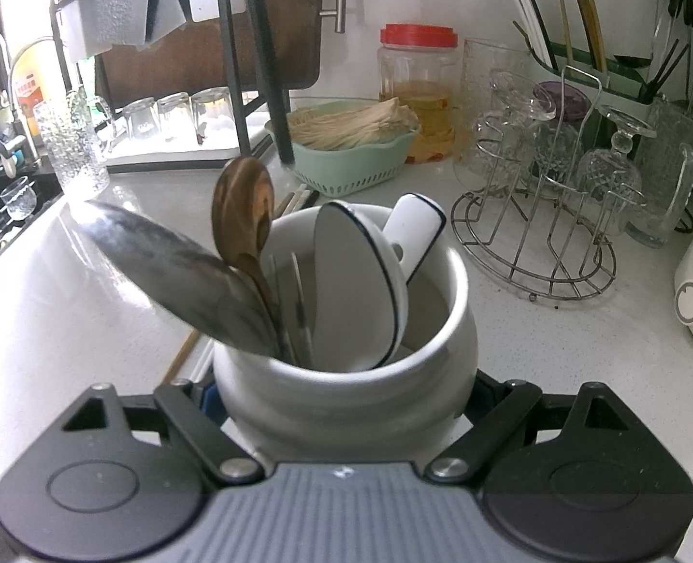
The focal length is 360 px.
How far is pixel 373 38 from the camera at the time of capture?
1.318 feet

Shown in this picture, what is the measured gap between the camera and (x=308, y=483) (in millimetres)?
51

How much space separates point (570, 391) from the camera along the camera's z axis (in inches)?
7.57

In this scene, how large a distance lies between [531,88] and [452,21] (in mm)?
210

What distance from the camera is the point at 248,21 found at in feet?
1.106

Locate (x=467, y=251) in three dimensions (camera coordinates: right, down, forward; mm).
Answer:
(102, -26, 290)

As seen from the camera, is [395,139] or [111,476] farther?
[395,139]

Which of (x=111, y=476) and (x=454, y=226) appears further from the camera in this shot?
(x=454, y=226)

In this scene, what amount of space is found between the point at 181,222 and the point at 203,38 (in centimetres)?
26.9

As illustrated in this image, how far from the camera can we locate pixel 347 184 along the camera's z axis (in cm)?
33.2

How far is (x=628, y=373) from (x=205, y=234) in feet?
1.241

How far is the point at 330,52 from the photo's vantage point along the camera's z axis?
0.428 metres

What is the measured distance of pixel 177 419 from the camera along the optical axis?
6.7 centimetres

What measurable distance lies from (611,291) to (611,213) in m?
0.074

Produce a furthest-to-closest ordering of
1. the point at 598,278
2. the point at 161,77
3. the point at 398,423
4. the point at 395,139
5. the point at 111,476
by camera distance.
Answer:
the point at 161,77, the point at 395,139, the point at 598,278, the point at 398,423, the point at 111,476

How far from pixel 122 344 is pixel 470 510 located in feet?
0.857

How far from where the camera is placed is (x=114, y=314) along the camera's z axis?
0.809 feet

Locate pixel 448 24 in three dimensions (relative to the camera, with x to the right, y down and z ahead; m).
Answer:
(0.132, -0.331, 0.360)

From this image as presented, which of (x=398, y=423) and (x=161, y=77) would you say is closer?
(x=398, y=423)

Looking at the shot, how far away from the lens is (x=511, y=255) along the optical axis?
0.934 ft

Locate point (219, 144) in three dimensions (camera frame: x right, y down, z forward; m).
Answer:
(-0.167, -0.180, 0.426)

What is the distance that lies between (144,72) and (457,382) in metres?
0.574

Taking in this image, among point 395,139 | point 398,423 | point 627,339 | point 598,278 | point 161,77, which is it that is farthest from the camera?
point 161,77
